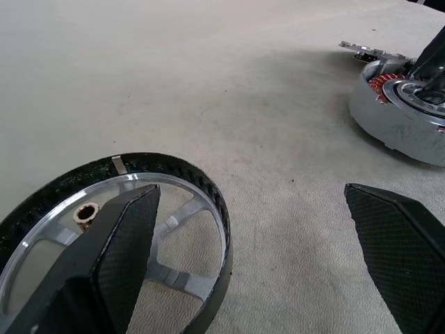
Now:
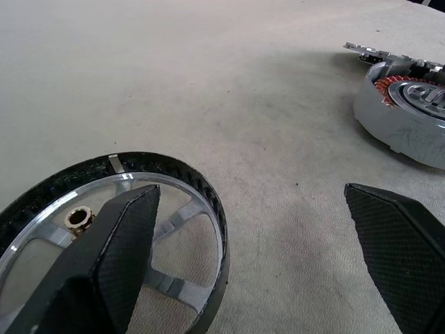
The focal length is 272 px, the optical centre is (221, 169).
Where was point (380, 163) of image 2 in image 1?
[375, 160]
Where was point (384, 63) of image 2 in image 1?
[379, 62]
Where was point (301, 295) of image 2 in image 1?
[296, 287]
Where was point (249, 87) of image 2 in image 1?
[246, 86]
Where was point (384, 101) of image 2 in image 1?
[378, 99]
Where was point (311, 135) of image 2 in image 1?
[307, 133]
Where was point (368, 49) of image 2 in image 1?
[363, 48]
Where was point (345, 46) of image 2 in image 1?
[341, 44]
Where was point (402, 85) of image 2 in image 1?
[396, 83]
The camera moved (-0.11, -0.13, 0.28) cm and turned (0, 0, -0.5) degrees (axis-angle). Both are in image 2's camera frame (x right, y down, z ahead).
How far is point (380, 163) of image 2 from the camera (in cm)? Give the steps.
Match in image 1: (375, 160)
Lens distortion: small
Corrected for the turn = (375, 160) rotated by (0, 0, 0.5) degrees = (375, 161)
Shift in x = 375 - 380 = -5 px, too small to triangulate
Depth ≈ 13.8 cm
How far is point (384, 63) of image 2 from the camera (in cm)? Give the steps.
Match in image 1: (379, 62)
Lens distortion: too large to triangulate
Depth ≈ 16.4 cm
